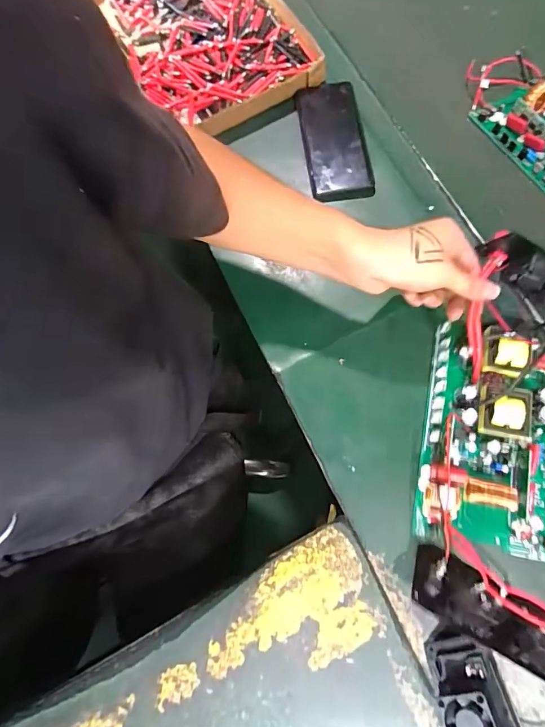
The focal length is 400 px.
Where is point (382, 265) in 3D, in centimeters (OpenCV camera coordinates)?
(9.6, -8.6, 32.1)

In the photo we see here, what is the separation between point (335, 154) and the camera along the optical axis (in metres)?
0.47

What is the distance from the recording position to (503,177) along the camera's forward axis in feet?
1.80

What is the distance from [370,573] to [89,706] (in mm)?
258

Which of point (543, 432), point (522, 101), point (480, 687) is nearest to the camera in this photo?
point (480, 687)

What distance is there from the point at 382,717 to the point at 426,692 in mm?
41

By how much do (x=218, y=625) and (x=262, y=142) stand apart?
0.53m

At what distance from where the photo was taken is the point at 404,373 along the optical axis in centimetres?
41.2

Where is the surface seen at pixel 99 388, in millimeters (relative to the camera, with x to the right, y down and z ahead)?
(-82, 9, 218)

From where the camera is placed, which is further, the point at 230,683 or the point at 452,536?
the point at 230,683

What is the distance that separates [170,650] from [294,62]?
26.02 inches

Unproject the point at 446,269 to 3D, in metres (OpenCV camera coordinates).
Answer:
(0.151, -0.082, 0.317)

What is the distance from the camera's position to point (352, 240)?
325 mm

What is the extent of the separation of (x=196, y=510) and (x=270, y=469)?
0.56 meters

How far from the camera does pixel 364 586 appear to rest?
377 millimetres

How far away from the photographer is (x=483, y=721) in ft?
1.04

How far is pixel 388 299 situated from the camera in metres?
0.43

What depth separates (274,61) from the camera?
49.5 centimetres

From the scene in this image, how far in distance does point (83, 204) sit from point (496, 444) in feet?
1.24

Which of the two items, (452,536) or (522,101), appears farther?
(522,101)

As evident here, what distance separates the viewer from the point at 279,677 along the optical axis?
1.239 ft

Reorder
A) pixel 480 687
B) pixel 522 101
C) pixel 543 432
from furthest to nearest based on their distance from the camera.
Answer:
pixel 522 101 > pixel 543 432 > pixel 480 687
